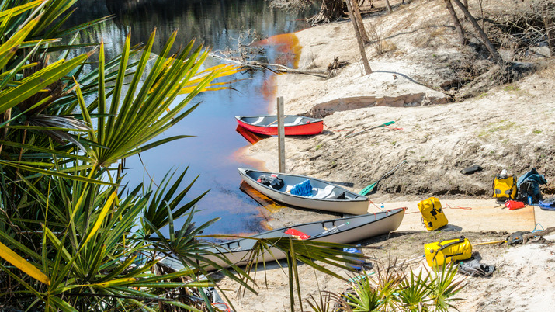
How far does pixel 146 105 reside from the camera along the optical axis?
276 cm

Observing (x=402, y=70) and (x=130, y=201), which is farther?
(x=402, y=70)

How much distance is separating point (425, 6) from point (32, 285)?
27533 mm

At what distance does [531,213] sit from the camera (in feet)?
36.4

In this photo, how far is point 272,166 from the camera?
17966 millimetres

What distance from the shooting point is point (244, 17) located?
44142mm

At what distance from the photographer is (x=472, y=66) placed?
19.4 m

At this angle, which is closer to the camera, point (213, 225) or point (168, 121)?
point (168, 121)

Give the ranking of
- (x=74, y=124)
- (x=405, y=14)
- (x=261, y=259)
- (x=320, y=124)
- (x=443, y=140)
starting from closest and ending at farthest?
(x=74, y=124) → (x=261, y=259) → (x=443, y=140) → (x=320, y=124) → (x=405, y=14)

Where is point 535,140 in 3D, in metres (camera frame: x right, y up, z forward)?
(6.76, 0.42, 13.09)

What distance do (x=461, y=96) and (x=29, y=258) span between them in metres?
17.4

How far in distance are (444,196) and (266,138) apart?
8939mm

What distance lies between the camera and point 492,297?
6.48 meters

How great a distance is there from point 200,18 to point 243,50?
41.9ft

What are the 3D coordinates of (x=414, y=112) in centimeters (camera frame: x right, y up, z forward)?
(485, 155, 1769)

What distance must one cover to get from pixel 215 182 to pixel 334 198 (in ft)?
16.6

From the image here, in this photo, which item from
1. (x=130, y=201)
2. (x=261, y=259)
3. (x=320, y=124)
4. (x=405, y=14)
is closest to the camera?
(x=130, y=201)

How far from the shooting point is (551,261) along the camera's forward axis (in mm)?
6983

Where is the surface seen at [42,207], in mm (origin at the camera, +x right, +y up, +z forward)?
(-1430, -314, 3045)

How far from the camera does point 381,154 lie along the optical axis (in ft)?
51.3

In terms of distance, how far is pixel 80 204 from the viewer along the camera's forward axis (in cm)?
278

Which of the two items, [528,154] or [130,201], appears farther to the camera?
[528,154]

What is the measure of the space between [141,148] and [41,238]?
86 centimetres
